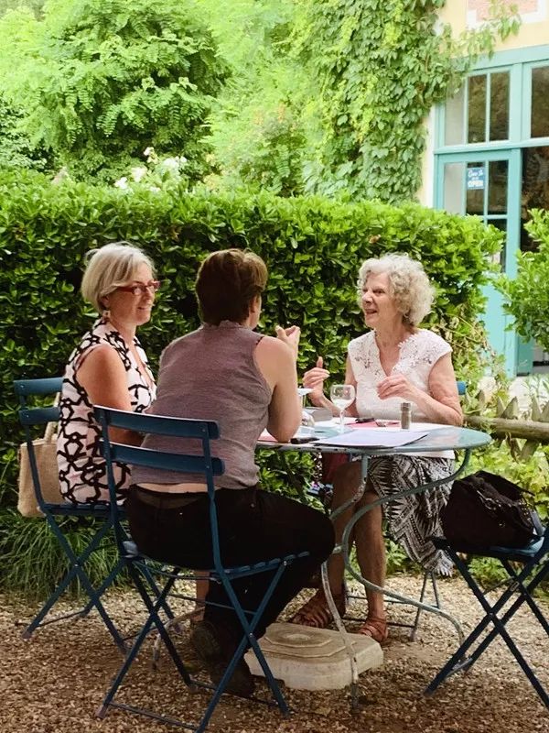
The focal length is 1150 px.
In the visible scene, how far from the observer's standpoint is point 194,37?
23.5m

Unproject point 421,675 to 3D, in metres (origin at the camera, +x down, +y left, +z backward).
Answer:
(1.08, -0.52, -4.05)

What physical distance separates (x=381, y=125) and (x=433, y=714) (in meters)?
9.85

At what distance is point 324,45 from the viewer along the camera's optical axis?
13477mm

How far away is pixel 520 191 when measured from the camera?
39.0 ft

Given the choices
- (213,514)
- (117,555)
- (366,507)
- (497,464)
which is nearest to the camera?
(213,514)

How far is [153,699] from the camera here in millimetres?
3762

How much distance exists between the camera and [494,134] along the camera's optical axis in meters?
12.1

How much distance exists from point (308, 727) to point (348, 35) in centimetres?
1065

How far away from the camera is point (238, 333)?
3652mm

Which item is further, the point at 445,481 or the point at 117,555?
the point at 117,555

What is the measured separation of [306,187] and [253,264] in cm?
1021

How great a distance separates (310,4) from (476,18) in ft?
7.50

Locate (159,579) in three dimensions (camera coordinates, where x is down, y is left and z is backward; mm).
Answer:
(962, 519, -5215)

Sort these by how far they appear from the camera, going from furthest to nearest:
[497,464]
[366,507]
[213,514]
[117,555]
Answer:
[497,464]
[117,555]
[366,507]
[213,514]

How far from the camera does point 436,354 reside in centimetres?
464

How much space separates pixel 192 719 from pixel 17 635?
118 centimetres

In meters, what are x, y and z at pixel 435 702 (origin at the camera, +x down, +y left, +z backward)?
(1.10, -0.52, -3.77)

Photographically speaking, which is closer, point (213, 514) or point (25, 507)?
point (213, 514)

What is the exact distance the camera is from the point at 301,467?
596 cm

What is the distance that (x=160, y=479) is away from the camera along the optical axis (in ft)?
11.6

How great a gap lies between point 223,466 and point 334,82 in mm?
10675

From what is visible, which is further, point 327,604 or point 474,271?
point 474,271
